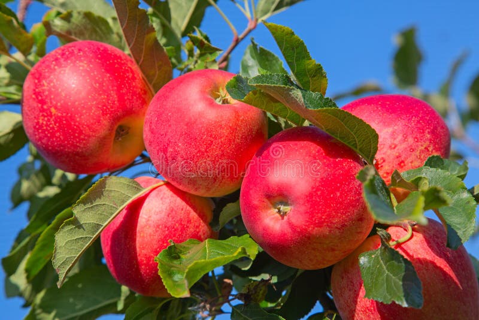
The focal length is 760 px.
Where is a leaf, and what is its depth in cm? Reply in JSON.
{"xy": [321, 114], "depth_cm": 38.2}
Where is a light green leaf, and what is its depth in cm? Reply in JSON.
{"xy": [91, 219], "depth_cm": 42.9}
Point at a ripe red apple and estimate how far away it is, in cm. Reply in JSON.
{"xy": [305, 199], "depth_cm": 38.5}
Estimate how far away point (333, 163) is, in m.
0.390
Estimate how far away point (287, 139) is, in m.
0.404
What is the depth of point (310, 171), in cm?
38.9
